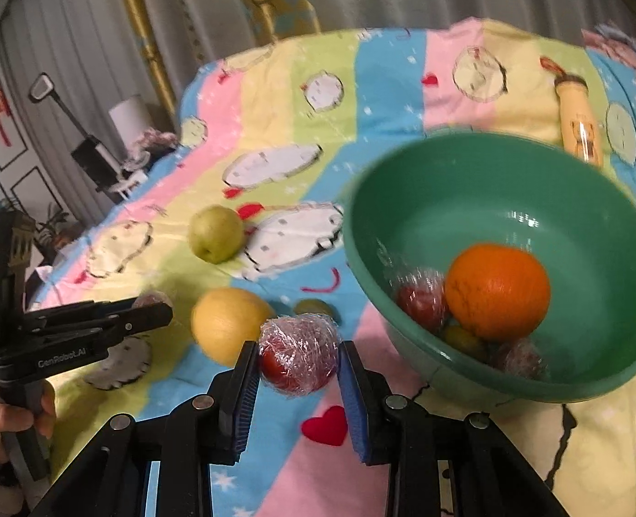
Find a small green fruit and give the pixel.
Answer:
(314, 307)

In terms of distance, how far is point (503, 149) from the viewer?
182 mm

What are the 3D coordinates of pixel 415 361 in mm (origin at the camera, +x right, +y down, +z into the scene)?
(51, 52, 132)

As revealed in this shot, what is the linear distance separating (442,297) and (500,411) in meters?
0.076

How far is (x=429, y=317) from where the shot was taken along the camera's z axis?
15.0 centimetres

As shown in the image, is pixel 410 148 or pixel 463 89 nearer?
pixel 410 148

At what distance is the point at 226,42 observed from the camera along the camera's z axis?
30.67 inches

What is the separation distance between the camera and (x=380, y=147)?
40.3 centimetres

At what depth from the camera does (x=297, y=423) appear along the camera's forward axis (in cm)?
14.1

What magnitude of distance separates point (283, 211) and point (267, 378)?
0.758 ft

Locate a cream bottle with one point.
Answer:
(578, 116)

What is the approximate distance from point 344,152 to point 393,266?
281mm

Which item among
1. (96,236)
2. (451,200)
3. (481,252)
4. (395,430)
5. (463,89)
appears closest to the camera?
(395,430)

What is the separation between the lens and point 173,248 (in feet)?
1.034

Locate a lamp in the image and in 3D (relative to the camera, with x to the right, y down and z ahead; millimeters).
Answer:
(126,114), at (-775, -618, 863)

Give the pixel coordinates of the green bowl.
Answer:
[612,220]

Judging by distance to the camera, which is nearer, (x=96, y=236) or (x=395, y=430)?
(x=395, y=430)

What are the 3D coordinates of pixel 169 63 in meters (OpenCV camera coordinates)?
(-0.542, -0.756, 0.774)

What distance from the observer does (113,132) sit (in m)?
1.124

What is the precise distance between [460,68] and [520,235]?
1.043 feet

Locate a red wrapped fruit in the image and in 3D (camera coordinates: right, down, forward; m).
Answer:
[299,360], at (-0.007, 0.041, 0.110)

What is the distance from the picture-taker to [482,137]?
0.185 m
